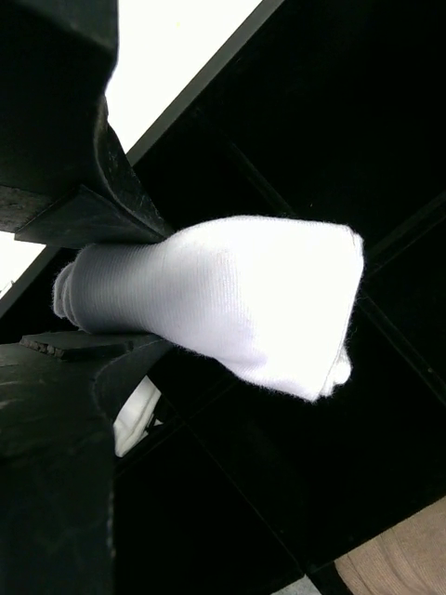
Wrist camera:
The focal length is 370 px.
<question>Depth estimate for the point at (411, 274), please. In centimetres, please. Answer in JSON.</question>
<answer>{"value_cm": 16.2}</answer>
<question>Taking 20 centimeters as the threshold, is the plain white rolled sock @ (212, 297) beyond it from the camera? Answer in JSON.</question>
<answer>{"value": false}</answer>
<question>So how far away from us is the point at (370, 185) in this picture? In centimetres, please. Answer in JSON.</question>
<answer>{"value_cm": 16.5}</answer>
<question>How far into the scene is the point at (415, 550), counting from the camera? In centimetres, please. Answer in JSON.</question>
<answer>{"value_cm": 13.9}</answer>
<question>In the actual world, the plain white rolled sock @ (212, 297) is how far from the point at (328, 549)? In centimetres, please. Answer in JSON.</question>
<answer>{"value_cm": 11.6}</answer>
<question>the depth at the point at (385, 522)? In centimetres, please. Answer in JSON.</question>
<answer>{"value_cm": 13.4}</answer>
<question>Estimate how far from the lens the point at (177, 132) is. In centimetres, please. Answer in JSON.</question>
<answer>{"value_cm": 12.0}</answer>
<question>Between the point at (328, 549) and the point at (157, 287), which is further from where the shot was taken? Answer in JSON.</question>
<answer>{"value": "point at (328, 549)"}</answer>
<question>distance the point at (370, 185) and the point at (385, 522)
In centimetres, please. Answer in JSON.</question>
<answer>{"value_cm": 13.9}</answer>
